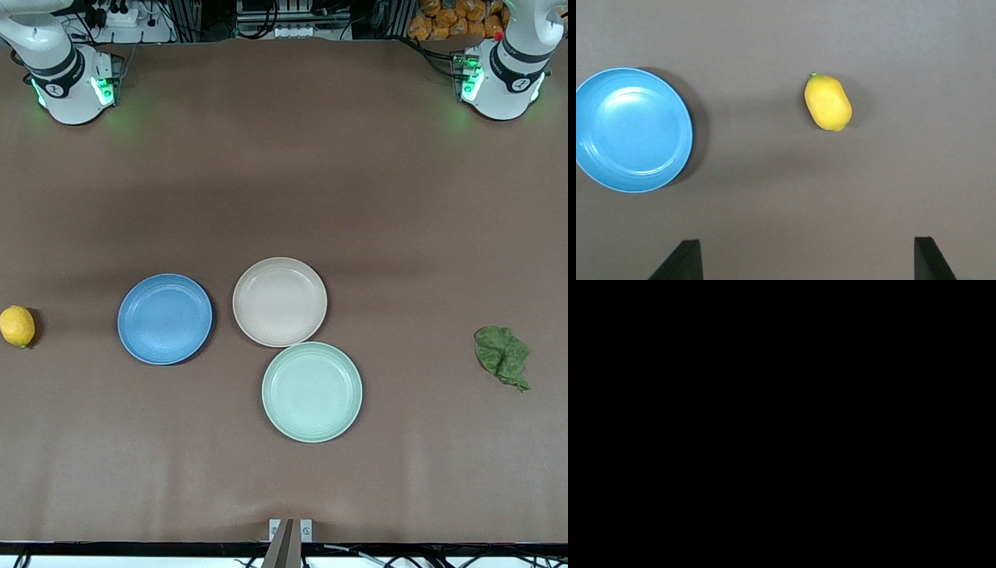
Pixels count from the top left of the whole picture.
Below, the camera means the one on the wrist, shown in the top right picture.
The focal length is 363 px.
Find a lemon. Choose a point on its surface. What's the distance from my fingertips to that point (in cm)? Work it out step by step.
Where the fingertips would meet: pixel (808, 243), depth ≈ 16.4 cm
Lemon: pixel (828, 103), depth ≈ 51.0 cm
Ahead = object depth − fingertip depth = 51.0 − 16.4 = 34.6 cm
Right of the fingertips ≈ 0.4 cm
Down from the fingertips ≈ -7.0 cm
Distance = √(ahead² + right² + down²) = √(34.6² + 0.4² + (-7.0)²) = 35.3 cm
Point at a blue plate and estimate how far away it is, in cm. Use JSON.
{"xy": [628, 129], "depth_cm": 57.3}
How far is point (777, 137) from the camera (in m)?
0.581
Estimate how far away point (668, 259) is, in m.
0.130
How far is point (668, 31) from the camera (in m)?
0.558
